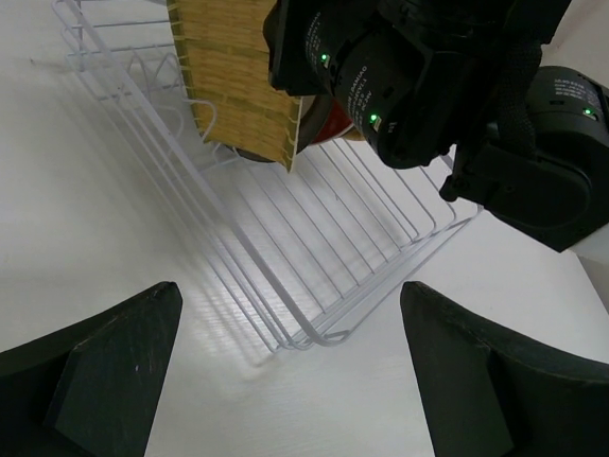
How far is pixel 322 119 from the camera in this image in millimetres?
367

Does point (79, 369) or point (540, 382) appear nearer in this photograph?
point (540, 382)

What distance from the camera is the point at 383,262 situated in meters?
0.520

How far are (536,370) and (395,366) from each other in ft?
1.343

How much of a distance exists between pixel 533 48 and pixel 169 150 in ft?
1.198

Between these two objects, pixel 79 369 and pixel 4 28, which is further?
pixel 4 28

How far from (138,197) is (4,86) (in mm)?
158

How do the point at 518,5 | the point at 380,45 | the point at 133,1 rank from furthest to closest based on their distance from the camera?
the point at 133,1, the point at 380,45, the point at 518,5

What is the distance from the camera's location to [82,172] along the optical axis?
385 millimetres

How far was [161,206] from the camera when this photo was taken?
0.407 metres

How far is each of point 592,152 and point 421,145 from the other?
70 millimetres

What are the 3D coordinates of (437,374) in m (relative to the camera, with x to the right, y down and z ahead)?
(0.036, 0.040, 0.111)

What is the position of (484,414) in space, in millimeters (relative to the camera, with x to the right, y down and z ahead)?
(36, 37, 81)

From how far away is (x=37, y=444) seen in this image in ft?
0.232

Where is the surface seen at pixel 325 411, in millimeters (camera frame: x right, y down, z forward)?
(20, 173, 385)

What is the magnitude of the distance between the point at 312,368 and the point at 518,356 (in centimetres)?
34.4

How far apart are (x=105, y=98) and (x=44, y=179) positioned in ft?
0.398

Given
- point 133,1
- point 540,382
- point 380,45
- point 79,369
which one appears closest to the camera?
point 540,382

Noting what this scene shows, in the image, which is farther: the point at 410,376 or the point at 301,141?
the point at 410,376

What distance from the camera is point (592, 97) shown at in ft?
0.644

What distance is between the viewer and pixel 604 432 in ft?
0.170

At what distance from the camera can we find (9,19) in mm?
428

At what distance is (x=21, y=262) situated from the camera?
32.2 centimetres
